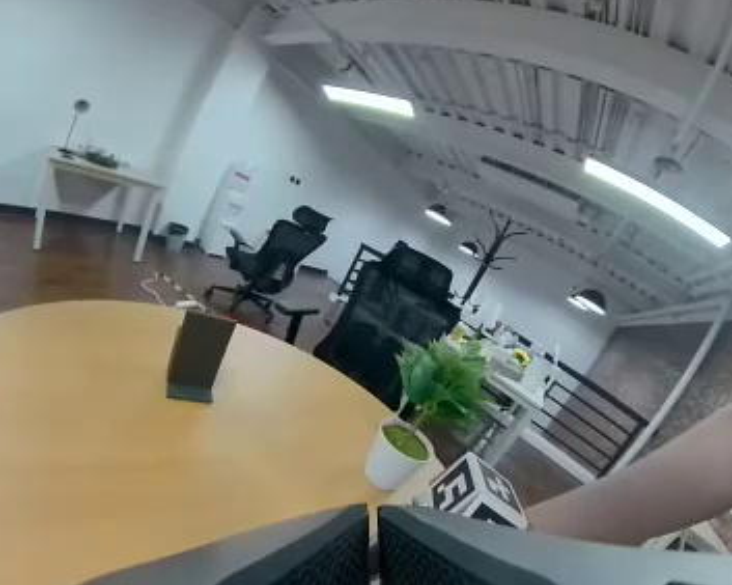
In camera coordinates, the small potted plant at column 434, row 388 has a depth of 18.5 inches.
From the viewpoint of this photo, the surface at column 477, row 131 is 148.8 inches away.
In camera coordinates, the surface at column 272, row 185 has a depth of 180.9 inches.
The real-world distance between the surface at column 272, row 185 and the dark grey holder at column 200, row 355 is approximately 180.8 inches.
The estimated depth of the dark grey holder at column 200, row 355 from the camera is 19.1 inches.
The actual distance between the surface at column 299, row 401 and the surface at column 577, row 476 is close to 158.0 inches.
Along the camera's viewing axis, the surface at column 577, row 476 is 114.1 inches out.
